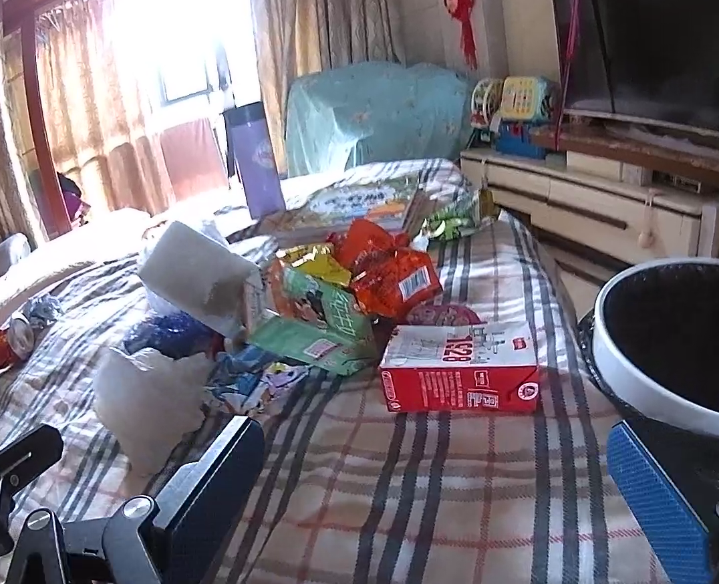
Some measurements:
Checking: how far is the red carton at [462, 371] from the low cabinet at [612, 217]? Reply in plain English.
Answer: They're about 117 cm apart.
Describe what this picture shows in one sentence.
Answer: A gripper faces a bed with a plaid cover strewn with snack wrappers, crumpled tissue-like items and a red and white box, with a curtained window and a low cabinet behind.
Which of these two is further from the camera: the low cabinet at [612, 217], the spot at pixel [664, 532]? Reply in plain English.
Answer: I'd go with the low cabinet at [612, 217].
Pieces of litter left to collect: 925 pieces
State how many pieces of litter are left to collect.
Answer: 925 pieces
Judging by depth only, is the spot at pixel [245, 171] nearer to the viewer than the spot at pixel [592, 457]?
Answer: no
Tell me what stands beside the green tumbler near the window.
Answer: The tumbler is purple, not green.
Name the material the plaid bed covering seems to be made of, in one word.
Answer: Fabric
